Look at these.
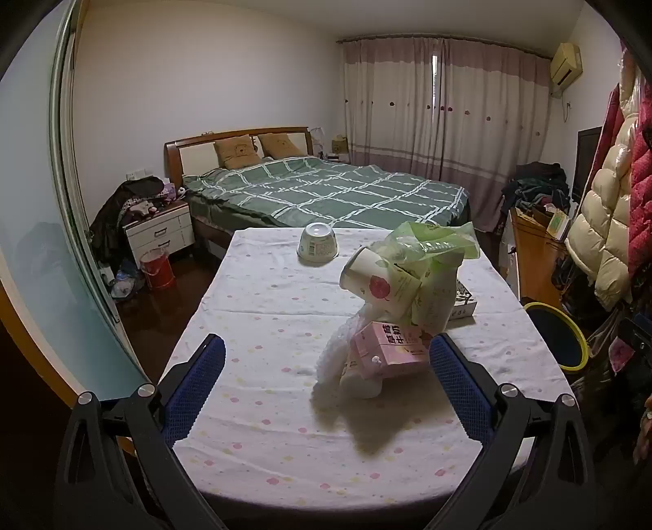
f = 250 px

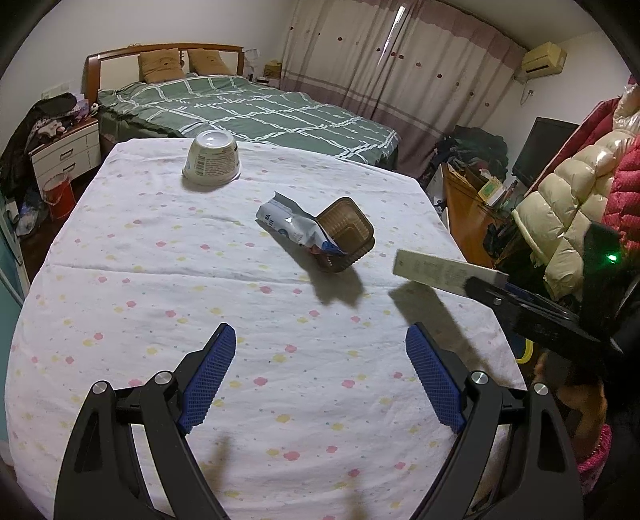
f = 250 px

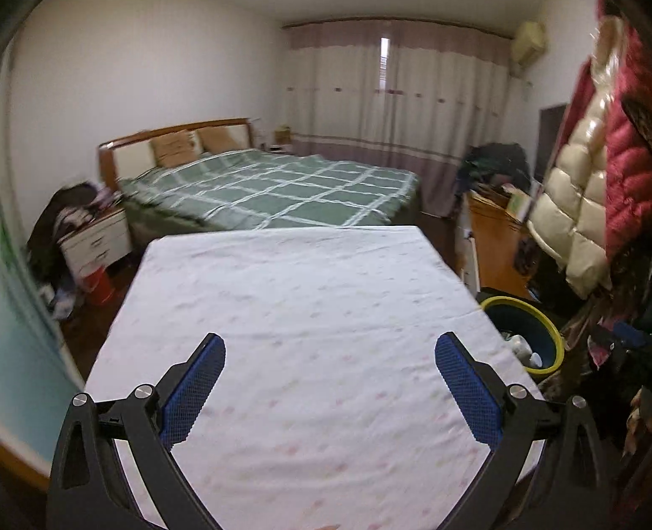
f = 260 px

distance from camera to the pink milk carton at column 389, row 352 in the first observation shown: 8.9 inches.
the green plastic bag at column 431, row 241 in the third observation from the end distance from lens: 10.6 inches.
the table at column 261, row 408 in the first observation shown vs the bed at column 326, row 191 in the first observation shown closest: The table.
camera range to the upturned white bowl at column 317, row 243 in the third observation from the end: 20.5 inches.
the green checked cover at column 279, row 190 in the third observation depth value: 60.5 inches.
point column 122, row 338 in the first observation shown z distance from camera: 44.7 inches.
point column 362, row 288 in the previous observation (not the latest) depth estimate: 10.5 inches.
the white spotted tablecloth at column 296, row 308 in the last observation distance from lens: 15.3 inches.
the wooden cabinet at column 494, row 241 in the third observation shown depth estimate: 44.1 inches.
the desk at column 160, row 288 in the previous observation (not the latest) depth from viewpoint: 7.5 inches.
